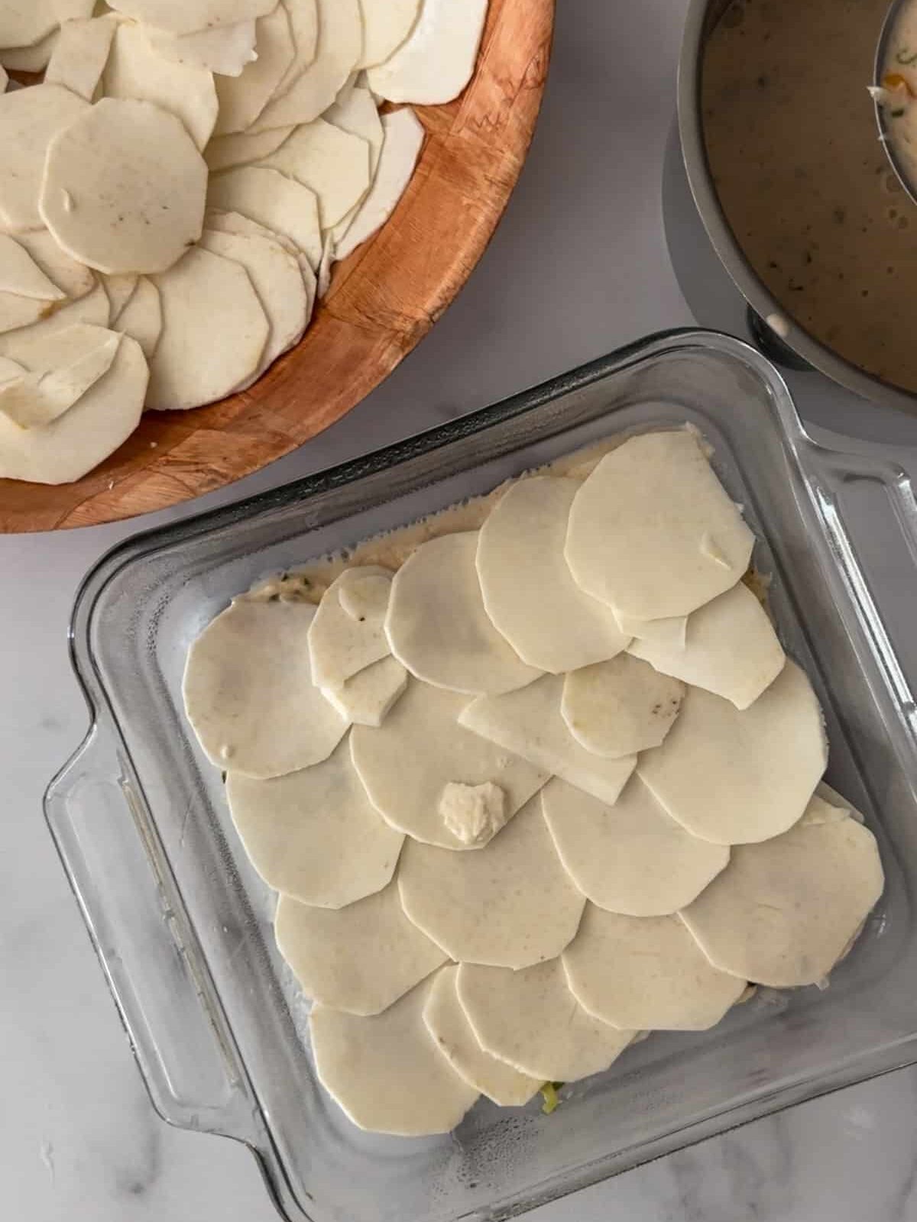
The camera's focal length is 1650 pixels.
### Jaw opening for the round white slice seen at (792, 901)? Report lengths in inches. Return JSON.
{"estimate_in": 2.5}

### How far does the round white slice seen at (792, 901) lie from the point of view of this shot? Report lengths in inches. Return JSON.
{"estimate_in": 20.2}

